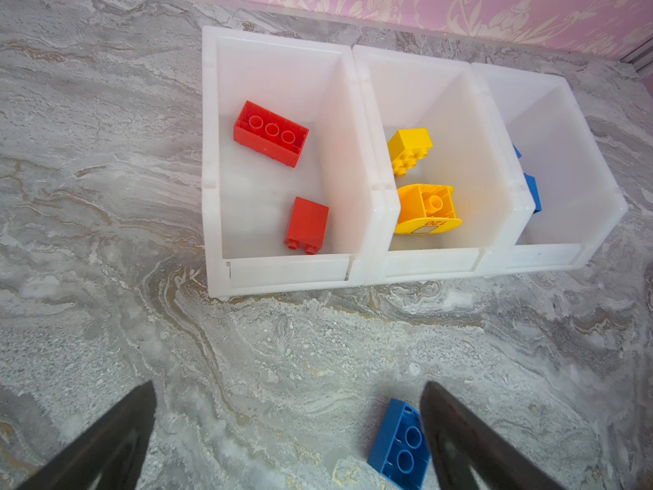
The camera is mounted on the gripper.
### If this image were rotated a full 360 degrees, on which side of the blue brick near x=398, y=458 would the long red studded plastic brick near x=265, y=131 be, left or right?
left

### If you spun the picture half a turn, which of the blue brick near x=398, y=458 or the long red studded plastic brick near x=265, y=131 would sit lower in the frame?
the long red studded plastic brick

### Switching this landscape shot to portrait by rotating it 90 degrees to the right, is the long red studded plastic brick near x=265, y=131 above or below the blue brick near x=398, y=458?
above

